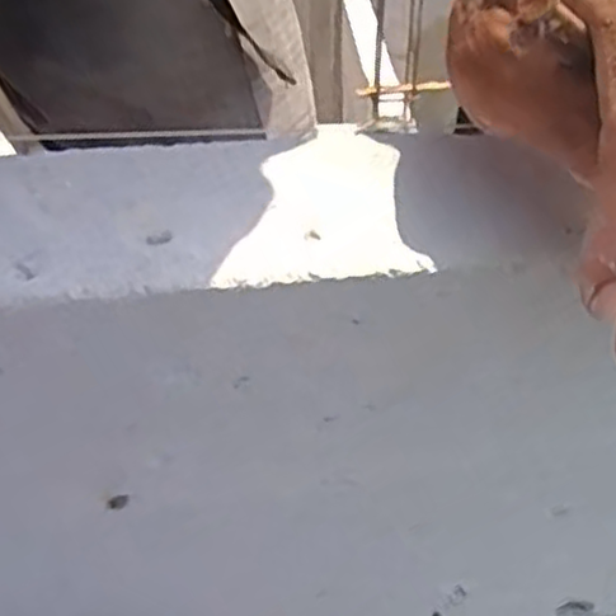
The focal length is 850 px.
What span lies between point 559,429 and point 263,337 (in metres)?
0.107

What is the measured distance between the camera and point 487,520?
30.0cm

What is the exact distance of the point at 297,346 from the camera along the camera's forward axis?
0.777 ft

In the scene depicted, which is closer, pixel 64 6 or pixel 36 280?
pixel 36 280

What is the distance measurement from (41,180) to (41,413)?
0.223 feet

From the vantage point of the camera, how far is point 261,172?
0.264 m

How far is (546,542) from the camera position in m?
0.314

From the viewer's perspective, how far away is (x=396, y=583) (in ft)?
1.037

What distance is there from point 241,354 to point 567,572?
0.596ft

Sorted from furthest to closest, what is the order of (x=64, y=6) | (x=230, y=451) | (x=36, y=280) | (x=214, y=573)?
1. (x=64, y=6)
2. (x=214, y=573)
3. (x=230, y=451)
4. (x=36, y=280)

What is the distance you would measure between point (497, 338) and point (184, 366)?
88 millimetres

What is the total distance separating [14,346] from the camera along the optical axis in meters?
0.226

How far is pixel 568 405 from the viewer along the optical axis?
0.867ft

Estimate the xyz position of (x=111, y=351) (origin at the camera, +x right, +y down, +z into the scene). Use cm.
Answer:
(-5.0, 1.2, 23.0)

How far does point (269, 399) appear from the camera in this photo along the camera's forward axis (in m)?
0.247

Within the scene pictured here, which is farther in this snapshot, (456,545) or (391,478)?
(456,545)

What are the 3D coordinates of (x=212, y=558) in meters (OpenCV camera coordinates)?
(-0.032, 0.086, 0.287)

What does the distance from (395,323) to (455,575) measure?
0.135 meters

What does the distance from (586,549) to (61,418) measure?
205 mm

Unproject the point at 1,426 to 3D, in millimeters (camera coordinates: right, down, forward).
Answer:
(-82, 33, 241)

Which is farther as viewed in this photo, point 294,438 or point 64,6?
point 64,6

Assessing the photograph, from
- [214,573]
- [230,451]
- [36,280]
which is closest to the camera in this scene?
[36,280]

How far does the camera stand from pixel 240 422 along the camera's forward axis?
251 mm
